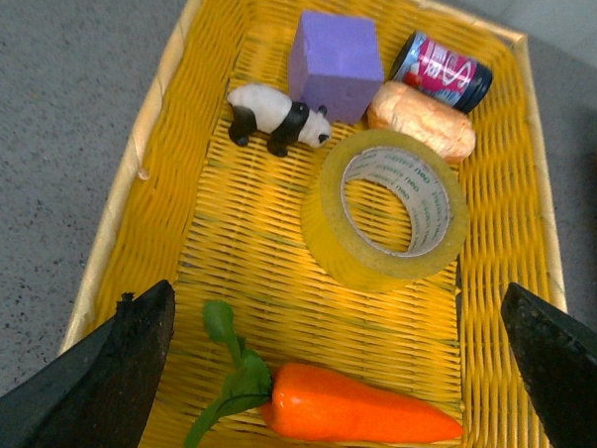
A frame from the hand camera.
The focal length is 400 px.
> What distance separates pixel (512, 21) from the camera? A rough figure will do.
The depth is 19 inches.
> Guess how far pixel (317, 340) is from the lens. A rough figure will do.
Close to 10 inches.
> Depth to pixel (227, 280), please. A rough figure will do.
Estimated at 10 inches.
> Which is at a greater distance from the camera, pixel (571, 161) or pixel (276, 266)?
Looks like pixel (571, 161).
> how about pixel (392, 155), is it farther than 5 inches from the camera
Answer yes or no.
Yes.
